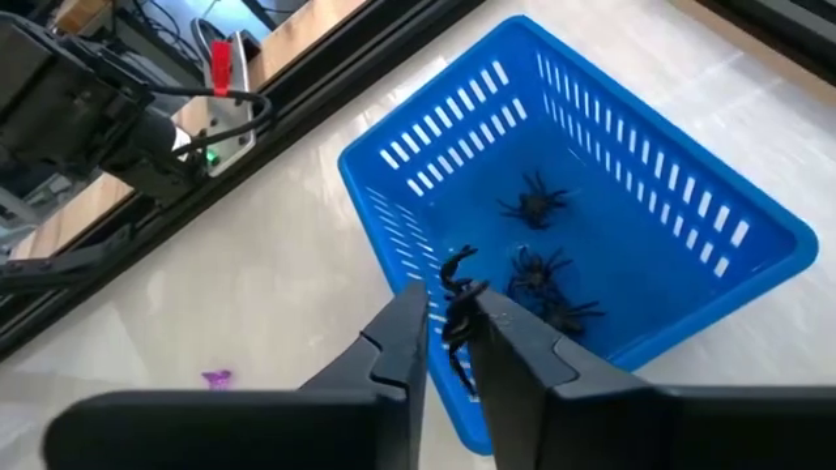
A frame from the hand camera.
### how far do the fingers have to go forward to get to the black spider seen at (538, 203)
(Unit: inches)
4.2in

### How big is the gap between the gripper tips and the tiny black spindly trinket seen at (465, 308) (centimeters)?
0.3cm

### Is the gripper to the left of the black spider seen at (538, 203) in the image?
Yes

